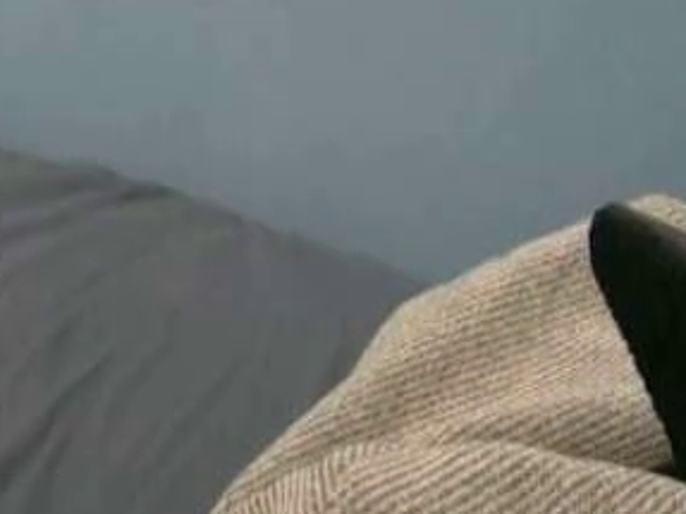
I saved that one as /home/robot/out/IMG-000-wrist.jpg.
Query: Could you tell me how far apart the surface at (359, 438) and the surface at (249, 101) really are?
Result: ~48.4 cm
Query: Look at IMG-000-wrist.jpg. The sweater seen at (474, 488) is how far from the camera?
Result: About 39.8 cm from the camera.
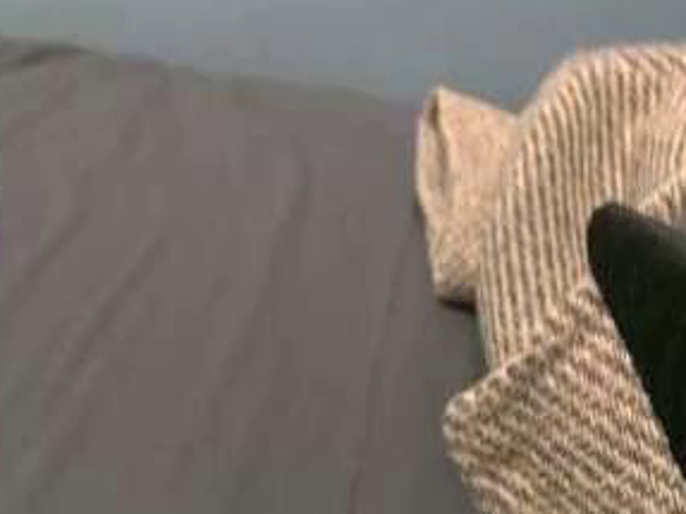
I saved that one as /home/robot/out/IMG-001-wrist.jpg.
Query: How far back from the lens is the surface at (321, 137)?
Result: Somewhere near 58.5 cm.
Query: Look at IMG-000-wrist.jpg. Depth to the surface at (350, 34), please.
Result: 82.7 cm.
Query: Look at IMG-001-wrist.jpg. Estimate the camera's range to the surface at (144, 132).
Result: I'd estimate 57.3 cm.
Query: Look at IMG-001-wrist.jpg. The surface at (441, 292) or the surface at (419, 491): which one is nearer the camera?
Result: The closer one is the surface at (419, 491).
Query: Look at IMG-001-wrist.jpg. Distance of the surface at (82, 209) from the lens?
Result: The surface at (82, 209) sits about 47.5 cm away.
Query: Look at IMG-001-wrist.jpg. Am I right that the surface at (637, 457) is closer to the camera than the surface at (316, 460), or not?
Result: yep
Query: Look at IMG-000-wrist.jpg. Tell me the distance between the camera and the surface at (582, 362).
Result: The camera is 47.9 cm from the surface at (582, 362).
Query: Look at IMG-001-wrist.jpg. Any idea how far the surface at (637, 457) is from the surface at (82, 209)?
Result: They're about 34.5 cm apart.
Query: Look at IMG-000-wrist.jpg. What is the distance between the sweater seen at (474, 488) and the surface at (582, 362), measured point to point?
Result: My estimate is 11.6 cm.
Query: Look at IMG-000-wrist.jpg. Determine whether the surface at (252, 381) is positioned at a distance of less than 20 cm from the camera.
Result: nope
